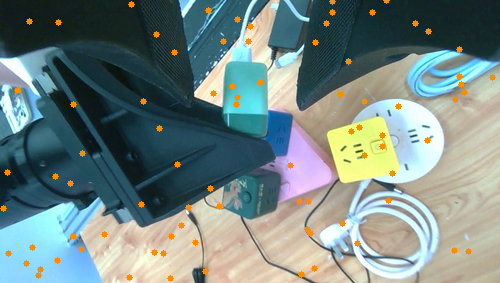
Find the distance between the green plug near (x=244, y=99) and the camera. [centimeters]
Approximately 15.0cm
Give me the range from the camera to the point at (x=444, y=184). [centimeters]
Approximately 30.0cm
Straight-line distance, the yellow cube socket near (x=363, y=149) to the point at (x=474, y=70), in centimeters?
Approximately 14.8cm
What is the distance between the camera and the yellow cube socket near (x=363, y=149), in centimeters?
Approximately 26.1cm
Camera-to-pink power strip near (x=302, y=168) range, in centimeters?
Approximately 33.7cm
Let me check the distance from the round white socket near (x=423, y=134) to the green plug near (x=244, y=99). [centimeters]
Approximately 24.4cm
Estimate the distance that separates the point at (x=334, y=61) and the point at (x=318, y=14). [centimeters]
Approximately 3.2cm
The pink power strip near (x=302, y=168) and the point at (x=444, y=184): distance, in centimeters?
Approximately 16.8cm
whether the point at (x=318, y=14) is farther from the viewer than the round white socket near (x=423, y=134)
No
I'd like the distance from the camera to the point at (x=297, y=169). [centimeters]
Approximately 34.1cm
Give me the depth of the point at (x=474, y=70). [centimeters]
Approximately 26.7cm
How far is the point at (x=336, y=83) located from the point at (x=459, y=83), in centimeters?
Approximately 26.4cm
